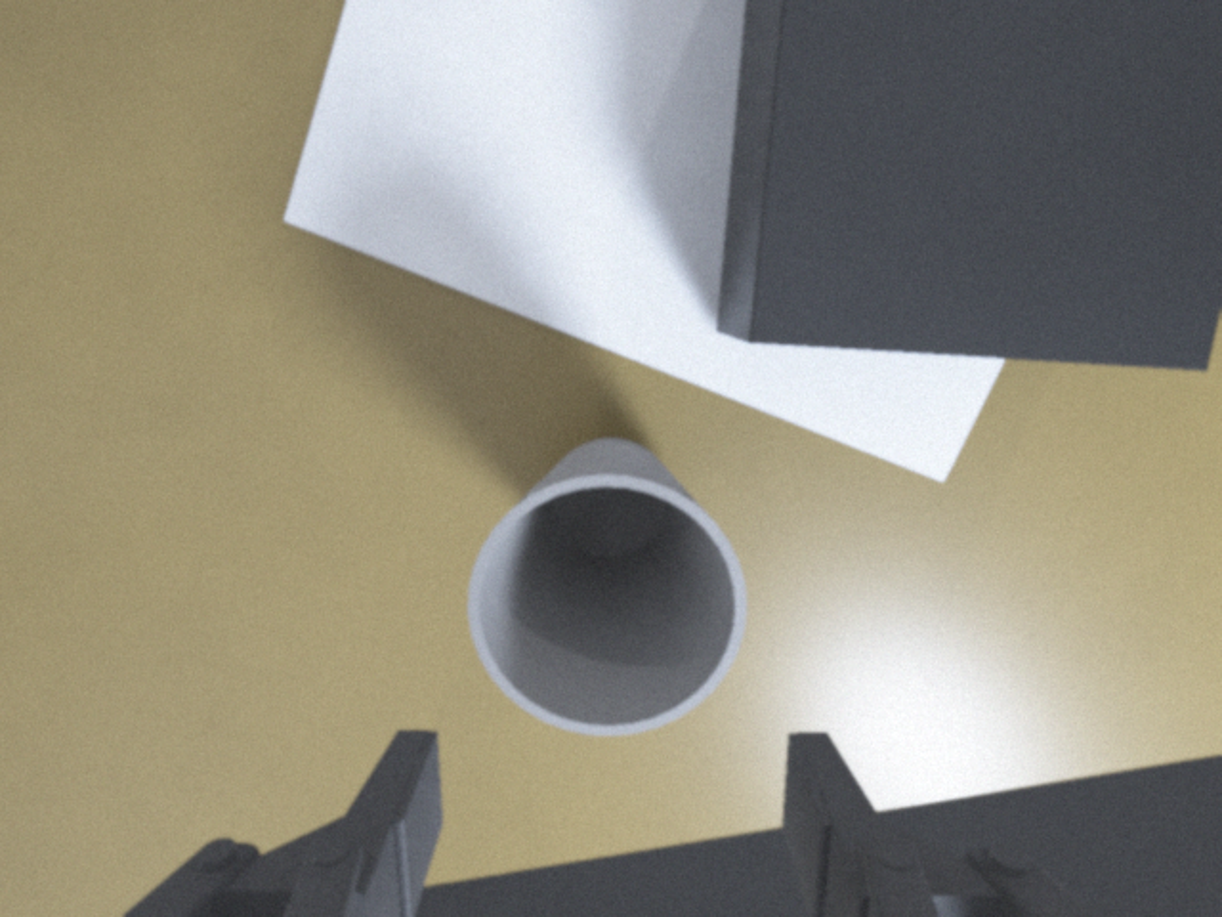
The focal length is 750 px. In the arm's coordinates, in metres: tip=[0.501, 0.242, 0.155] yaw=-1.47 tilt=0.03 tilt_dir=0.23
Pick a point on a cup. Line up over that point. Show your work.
Cup: pixel (608, 595)
Spot straight below the gripper: (615, 510)
Gap right in the picture ≈ -0.002 m
Gap up in the picture ≈ -0.023 m
Picture right, in the arm's axes = (cos(yaw), sin(yaw)) = (cos(-1.47), sin(-1.47)) = (0.101, -0.995)
Picture up, in the arm's axes = (-sin(yaw), cos(yaw)) = (0.995, 0.101)
Move = gap right × picture right + gap up × picture up = -0.002 × (0.101, -0.995) + (-0.023) × (0.995, 0.101) = (-0.023, 0.000) m
Target = tip + move = (0.501, 0.242) + (-0.023, 0.000) = (0.478, 0.242) m
Distance to move = √((-0.023)² + 0.000²) = 0.023 m
Lined up before the move (within 0.02 m)? 0.023 ≥ 0.02, so no
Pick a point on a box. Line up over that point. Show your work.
Box: pixel (978, 180)
Spot straight below the gripper: (615, 510)
Gap right in the picture ≈ 0.097 m
Gap up in the picture ≈ 0.115 m
Picture right, in the arm's axes = (cos(yaw), sin(yaw)) = (cos(-1.47), sin(-1.47)) = (0.101, -0.995)
Picture up, in the arm's axes = (-sin(yaw), cos(yaw)) = (0.995, 0.101)
Move = gap right × picture right + gap up × picture up = 0.097 × (0.101, -0.995) + 0.115 × (0.995, 0.101) = (0.124, -0.085) m
Target = tip + move = (0.501, 0.242) + (0.124, -0.085) = (0.625, 0.157) m
Distance to move = √(0.124² + (-0.085)²) = 0.150 m
Lined up before the move (within 0.02 m)? 0.150 ≥ 0.02, so no
